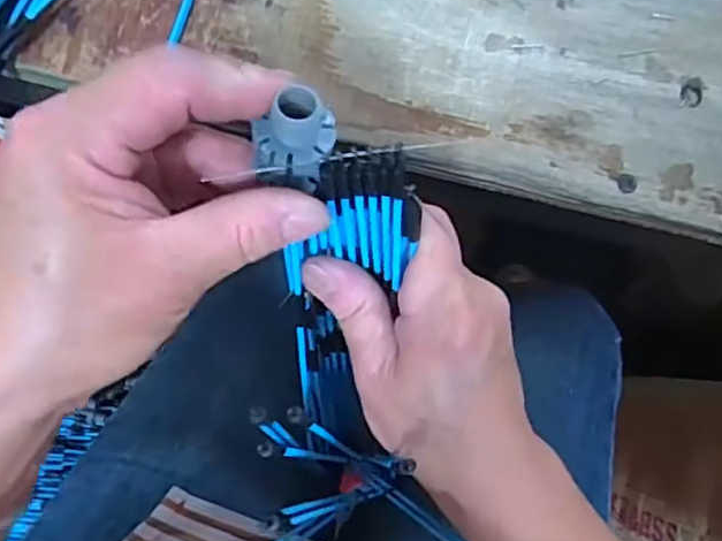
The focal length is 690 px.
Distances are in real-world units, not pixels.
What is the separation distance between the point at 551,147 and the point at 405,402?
132 millimetres

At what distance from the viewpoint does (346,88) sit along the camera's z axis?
300mm

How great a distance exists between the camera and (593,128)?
30.0 centimetres

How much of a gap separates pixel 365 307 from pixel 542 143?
113 mm

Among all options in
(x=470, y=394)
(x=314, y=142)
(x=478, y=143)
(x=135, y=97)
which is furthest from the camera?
(x=478, y=143)

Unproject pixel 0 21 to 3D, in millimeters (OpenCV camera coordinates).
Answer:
(-139, -95, 281)

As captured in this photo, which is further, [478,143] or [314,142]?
[478,143]

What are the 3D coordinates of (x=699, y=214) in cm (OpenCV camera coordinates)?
(14.6, -2.4, 29.7)

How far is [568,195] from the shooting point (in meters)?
0.30

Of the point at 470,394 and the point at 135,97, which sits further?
the point at 470,394

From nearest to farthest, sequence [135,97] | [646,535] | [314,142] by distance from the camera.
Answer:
[135,97]
[314,142]
[646,535]

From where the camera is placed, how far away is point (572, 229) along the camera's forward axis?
1.04 metres

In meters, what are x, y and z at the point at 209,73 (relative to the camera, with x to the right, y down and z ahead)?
(-0.040, -0.051, 0.189)

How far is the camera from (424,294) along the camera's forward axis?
0.763ft

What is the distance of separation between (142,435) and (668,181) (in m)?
0.31

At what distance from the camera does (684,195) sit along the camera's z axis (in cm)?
29.6

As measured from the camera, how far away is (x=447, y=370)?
0.752 feet

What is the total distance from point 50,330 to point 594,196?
0.713ft

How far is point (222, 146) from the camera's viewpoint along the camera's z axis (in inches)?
8.94

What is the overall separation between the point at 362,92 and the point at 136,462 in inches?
9.59

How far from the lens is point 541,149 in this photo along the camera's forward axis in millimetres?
298

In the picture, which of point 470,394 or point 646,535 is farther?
point 646,535

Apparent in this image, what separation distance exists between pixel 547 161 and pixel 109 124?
0.607ft
